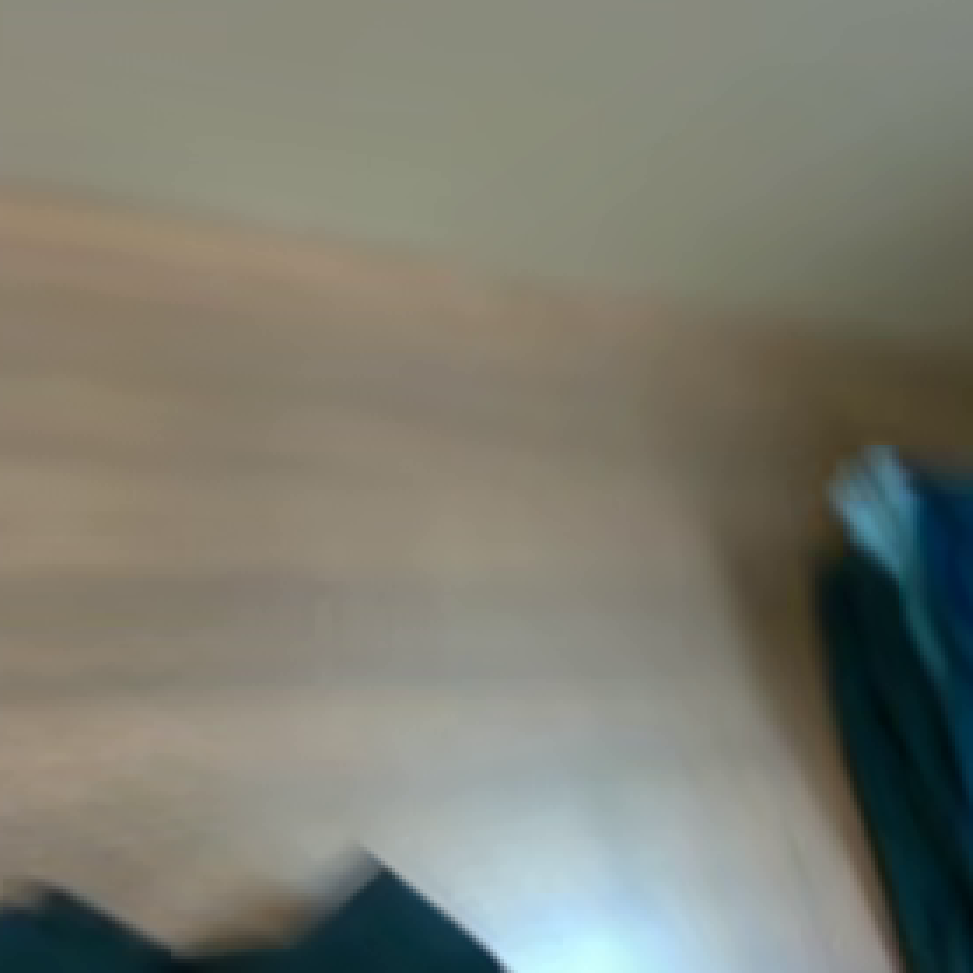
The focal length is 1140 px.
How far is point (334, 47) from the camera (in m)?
0.46
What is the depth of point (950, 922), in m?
0.52
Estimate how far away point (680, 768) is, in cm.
51.2
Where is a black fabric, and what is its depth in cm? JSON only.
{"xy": [897, 750], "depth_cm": 56.5}
